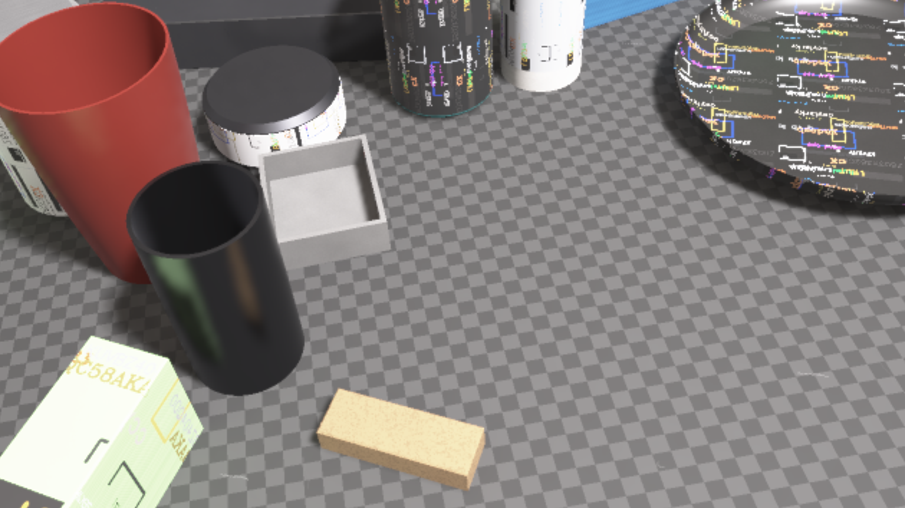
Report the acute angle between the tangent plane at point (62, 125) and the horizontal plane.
Around 87°

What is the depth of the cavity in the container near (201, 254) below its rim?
Around 9.9 centimeters

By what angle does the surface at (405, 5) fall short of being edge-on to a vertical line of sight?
Around 0°

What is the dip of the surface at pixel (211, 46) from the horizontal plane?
Around 90°

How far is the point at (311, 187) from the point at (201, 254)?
Around 17.1 centimeters

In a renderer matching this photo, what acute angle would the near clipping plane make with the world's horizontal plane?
Around 42°

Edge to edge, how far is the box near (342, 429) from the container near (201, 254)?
Around 3.3 centimeters

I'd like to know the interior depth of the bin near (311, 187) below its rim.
Around 1.9 centimeters

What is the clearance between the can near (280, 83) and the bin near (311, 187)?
Around 0.6 centimeters

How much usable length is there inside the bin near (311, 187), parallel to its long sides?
Around 6.8 centimeters

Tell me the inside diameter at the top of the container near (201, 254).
Around 5.4 centimeters

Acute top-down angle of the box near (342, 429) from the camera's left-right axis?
Around 19°

